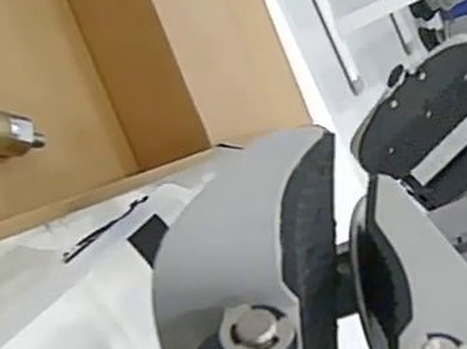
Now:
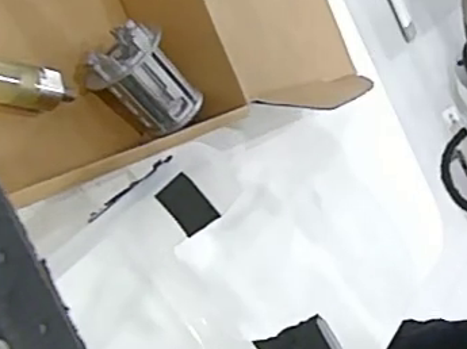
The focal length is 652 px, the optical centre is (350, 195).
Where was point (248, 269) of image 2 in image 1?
hidden
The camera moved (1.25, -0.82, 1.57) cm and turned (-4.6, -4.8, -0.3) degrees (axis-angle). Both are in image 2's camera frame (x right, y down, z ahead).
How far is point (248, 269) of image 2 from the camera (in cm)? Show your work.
Match in image 1: hidden, so can't triangulate
Depth ≈ 49.6 cm
